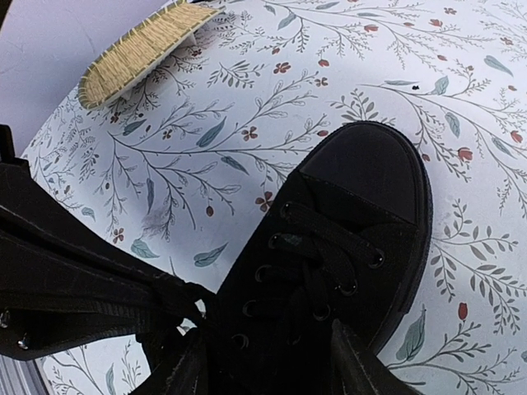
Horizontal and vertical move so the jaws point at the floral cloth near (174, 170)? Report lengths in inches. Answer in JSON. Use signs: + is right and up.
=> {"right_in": -3.0, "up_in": 0.4}
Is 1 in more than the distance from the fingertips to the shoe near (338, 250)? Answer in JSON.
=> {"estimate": false}
